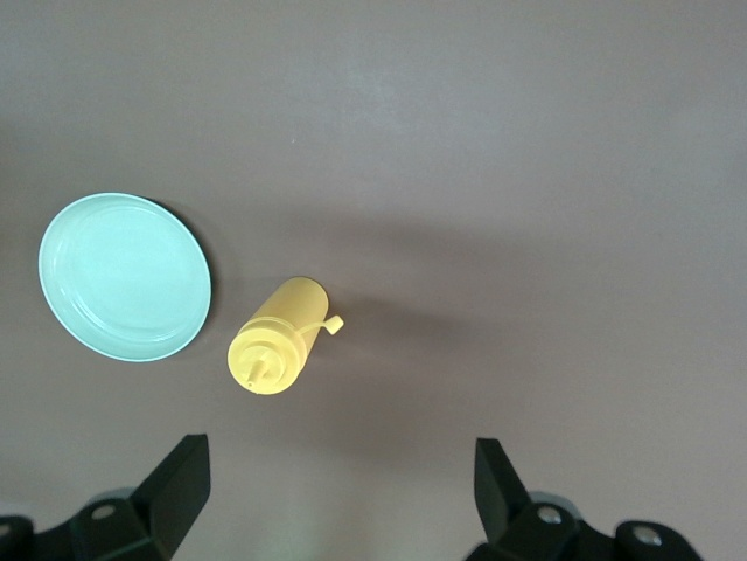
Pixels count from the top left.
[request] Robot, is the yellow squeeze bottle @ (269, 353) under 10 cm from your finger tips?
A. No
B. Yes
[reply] A. No
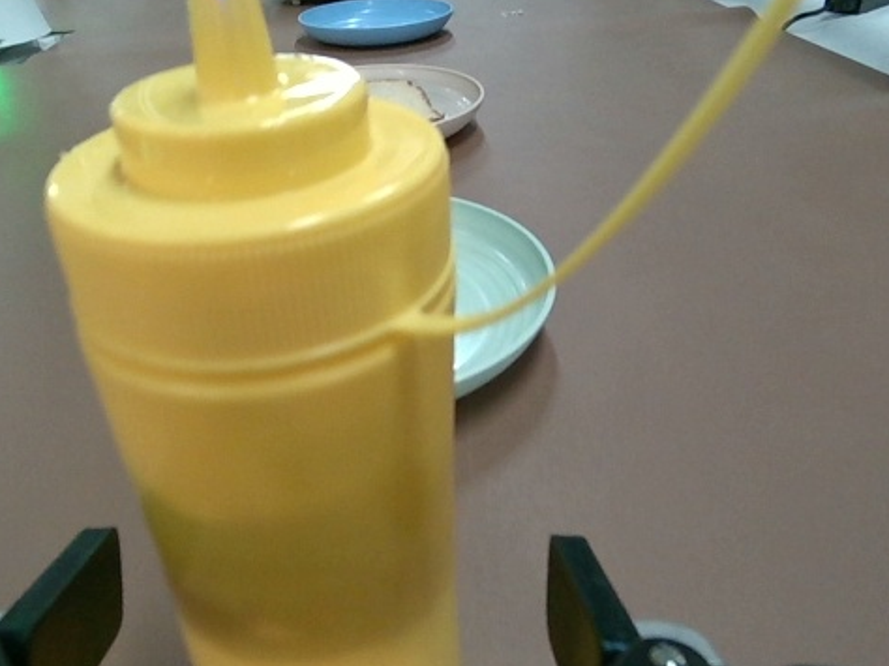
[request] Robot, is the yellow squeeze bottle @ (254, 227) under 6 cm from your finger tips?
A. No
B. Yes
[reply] A. No
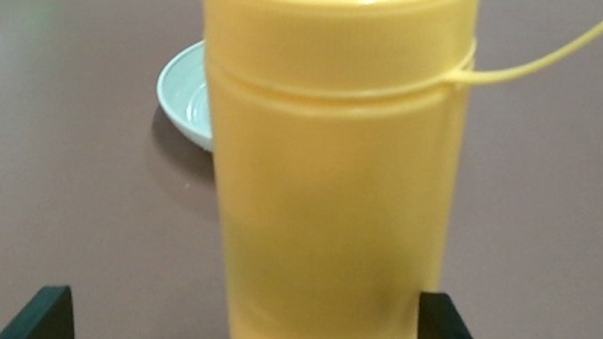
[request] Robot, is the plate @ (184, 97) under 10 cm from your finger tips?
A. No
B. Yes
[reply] A. No
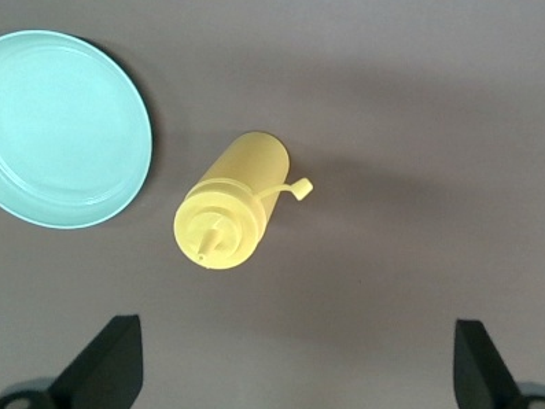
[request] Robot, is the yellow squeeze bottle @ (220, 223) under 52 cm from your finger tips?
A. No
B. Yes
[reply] B. Yes
